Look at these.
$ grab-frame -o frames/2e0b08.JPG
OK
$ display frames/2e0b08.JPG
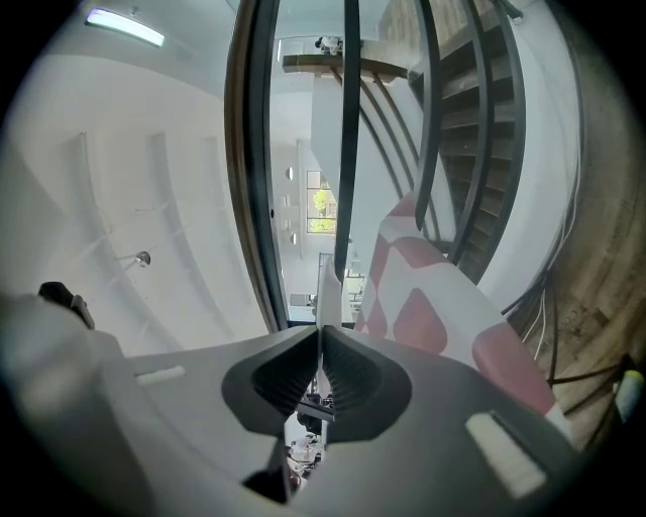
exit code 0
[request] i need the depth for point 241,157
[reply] 256 mm.
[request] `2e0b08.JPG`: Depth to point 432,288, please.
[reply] 120 mm.
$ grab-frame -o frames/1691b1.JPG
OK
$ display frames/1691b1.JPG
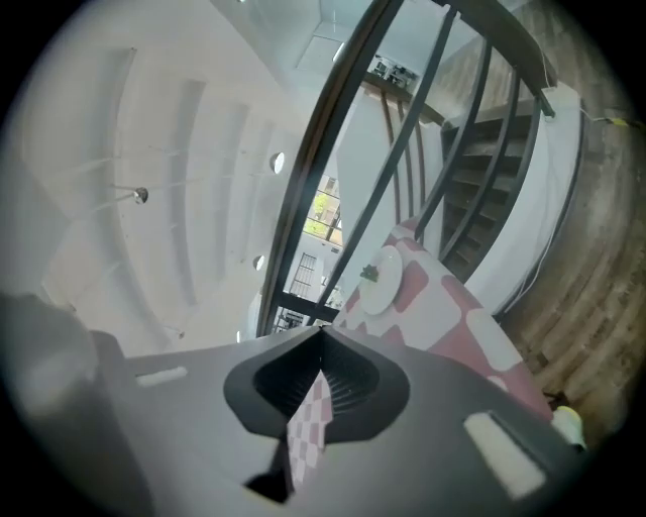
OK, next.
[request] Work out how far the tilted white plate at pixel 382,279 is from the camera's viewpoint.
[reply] 349 mm.
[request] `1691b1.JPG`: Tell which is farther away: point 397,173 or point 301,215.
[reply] Point 397,173.
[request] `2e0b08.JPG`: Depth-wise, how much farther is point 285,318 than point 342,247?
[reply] 137 mm.
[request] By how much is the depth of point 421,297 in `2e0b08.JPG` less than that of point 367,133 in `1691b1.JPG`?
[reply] 1362 mm.
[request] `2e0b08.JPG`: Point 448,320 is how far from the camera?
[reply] 93 mm.
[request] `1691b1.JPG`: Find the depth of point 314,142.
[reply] 351 mm.
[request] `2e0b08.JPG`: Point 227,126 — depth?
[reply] 222 mm.
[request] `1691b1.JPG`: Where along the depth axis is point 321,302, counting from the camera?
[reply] 657 mm.
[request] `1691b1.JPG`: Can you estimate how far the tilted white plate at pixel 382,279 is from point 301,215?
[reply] 294 mm.
